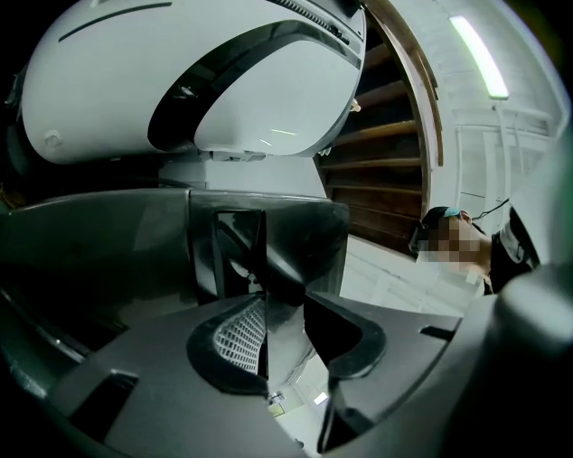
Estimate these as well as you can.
range to pixel [352, 135]:
3.5 ft
direct distance pixel [352, 135]–pixel [380, 291]:
6.1 ft
foreground pick, pixel [352, 273] vs pixel [380, 291]:
pixel [380, 291]
pixel [307, 122] camera distance:
0.9 ft
farther from viewpoint pixel [303, 178] vs pixel [267, 217]:
pixel [303, 178]
spatial distance pixel [267, 217] to pixel [361, 218]:
6.3 ft
point-to-point distance pixel [303, 178]–pixel [352, 273]:
5.7 ft
